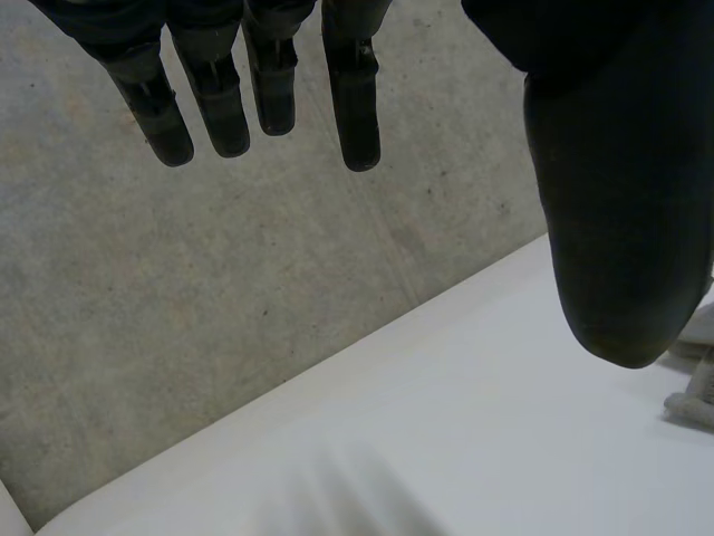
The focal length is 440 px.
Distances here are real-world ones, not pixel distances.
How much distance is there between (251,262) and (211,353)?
0.134 m

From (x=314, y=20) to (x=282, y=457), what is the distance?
23.33 inches

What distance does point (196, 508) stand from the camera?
397 millimetres

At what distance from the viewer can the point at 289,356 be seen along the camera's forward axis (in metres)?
0.620

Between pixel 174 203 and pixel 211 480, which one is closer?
pixel 211 480

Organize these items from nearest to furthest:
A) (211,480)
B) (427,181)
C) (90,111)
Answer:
(211,480), (90,111), (427,181)

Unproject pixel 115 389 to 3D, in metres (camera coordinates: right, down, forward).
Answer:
(-0.310, 0.150, 0.555)

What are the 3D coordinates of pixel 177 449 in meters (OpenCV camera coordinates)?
(-0.229, 0.226, 0.553)

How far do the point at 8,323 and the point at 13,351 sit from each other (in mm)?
34

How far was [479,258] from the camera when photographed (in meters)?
0.713

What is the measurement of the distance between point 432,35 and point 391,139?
19.0cm

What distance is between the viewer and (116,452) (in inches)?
21.78

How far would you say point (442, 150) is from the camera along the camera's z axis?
2.293ft

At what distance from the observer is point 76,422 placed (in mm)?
541

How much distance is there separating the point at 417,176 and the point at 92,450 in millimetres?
585

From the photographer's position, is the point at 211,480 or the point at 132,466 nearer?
the point at 211,480

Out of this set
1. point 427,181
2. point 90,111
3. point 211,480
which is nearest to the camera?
point 211,480

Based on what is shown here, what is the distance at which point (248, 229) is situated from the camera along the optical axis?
1.993ft

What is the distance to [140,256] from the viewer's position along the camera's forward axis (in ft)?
1.859

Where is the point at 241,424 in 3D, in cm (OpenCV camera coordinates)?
(-14.3, 18.8, 53.5)

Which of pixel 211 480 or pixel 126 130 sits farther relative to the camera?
pixel 126 130

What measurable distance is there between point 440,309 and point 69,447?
0.507 m

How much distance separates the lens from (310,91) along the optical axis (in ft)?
2.094
